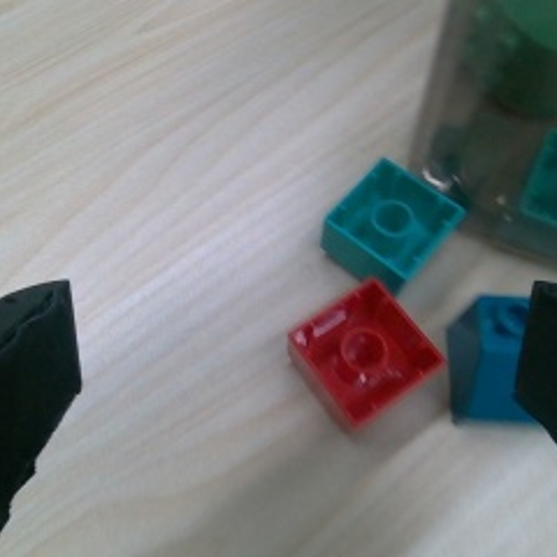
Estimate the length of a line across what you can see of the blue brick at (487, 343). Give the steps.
Physical span ≈ 3.5 cm
Edges: (485, 295), (492, 420)
Span in the image = √((492 - 485)² + (420 - 295)²) = 125 px
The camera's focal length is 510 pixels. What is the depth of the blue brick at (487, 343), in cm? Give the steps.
Distance from the camera = focal length × physical span / span in the image = 510 × 3.5 / 125 = 14.3 cm
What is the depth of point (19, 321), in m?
0.078
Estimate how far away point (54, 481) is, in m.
0.153
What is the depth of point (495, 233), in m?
0.171
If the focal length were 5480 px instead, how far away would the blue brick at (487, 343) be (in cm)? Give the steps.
Distance from the camera = focal length × physical span / span in the image = 5480 × 3.5 / 125 = 153.4 cm
